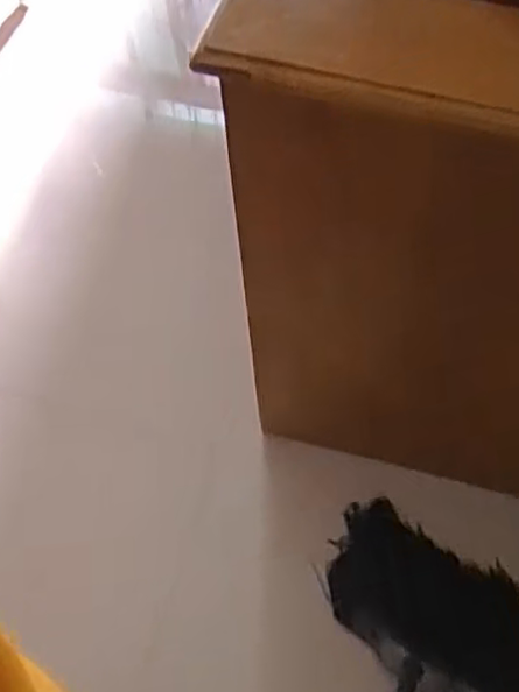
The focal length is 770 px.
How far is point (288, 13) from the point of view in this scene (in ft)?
1.85

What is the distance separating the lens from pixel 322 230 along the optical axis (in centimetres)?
82.7

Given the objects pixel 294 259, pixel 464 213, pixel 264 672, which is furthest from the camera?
pixel 264 672

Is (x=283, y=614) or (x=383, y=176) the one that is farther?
(x=283, y=614)

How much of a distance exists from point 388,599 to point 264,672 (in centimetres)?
44.6

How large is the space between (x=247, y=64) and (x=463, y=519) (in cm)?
82.8

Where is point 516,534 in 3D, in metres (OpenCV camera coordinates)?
(0.384, 0.282, 1.125)

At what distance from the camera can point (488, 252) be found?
0.84 meters

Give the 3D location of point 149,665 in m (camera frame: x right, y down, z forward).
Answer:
(-0.202, 0.598, 1.475)

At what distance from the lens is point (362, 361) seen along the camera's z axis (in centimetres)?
99.1

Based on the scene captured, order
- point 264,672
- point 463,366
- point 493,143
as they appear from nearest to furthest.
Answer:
point 493,143, point 463,366, point 264,672

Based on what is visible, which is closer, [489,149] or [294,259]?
[489,149]

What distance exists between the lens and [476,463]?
1.11m

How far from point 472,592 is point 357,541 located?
18.3 centimetres

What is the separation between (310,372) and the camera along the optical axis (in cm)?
102.7

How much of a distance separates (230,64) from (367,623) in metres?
0.84

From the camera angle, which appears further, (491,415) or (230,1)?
(491,415)

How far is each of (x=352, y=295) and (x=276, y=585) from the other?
0.78m

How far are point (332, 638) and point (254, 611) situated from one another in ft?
0.52

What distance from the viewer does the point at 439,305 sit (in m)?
0.90

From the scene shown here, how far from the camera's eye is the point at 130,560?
4.982 ft

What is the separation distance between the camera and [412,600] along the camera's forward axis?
112.0cm

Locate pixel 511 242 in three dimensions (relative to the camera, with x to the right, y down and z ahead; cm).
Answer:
(28.0, -11.5, 82.8)
